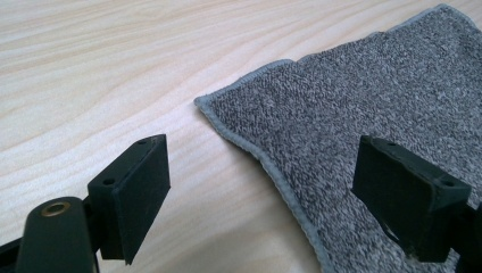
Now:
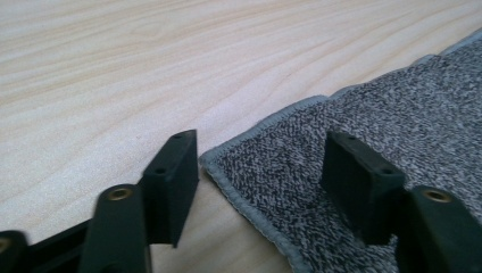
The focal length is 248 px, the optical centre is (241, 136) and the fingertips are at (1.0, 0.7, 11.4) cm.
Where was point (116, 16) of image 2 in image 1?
[124, 1]
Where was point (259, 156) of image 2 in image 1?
[239, 100]
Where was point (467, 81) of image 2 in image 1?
[402, 50]
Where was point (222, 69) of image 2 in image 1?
[210, 41]
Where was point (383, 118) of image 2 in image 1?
[335, 75]
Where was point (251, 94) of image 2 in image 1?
[234, 59]
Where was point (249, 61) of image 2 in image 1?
[232, 36]
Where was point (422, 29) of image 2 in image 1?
[372, 13]
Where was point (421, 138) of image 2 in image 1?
[364, 90]
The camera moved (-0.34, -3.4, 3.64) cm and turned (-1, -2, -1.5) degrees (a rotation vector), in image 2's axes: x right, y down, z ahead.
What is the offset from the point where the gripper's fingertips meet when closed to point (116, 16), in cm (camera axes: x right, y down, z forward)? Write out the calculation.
Match in image 1: (124, 1)
Lens distortion: small
Without the rotation = (124, 1) rotated by (1, 2, 1.5) degrees = (137, -5)
Parallax in x = 137 - 116 = 21 px
Pixels from centre = 137 - 241 = -104 px
Depth = (focal length * move right - pixels from centre * move ahead) / parallax = (248 * (-0.34) - (-104) * 3.64) / 21 = (-84.32 - (-378.56)) / 21 = 294.24 / 21 = 14.0 cm
Right of the camera = (x - centre x) * depth / focal length = (116 - 241) * 14.0 / 248 = -7.1 cm
Down from the camera = (y - centre y) * depth / focal length = (16 - 136) * 14.0 / 248 = -6.8 cm
Offset = (right, down, depth) - fingertips = (-7.1, -6.8, 14.0) - (1.0, 0.7, 11.4) = (-8.1, -7.5, 2.6) cm
Between the fingers? no
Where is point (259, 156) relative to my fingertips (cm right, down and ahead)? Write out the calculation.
Match in image 1: (239, 100)
Lens distortion: small
Without the rotation = (239, 100) rotated by (1, 2, 1.5) degrees = (249, 96)
Parallax in y = 96 - 156 = -60 px
Pixels from centre = 96 - 136 = -40 px
Depth = (focal length * move down - pixels from centre * move ahead) / parallax = (248 * (-3.4) - (-40) * 3.64) / (-60) = (-843.2 - (-145.6)) / (-60) = -697.6 / (-60) = 11.6 cm
Right of the camera = (x - centre x) * depth / focal length = (259 - 241) * 11.6 / 248 = 0.8 cm
Down from the camera = (y - centre y) * depth / focal length = (156 - 136) * 11.6 / 248 = 0.9 cm
Offset = (right, down, depth) - fingertips = (0.8, 0.9, 11.6) - (1.0, 0.7, 11.4) = (-0.2, 0.2, 0.2) cm
Between the fingers? yes
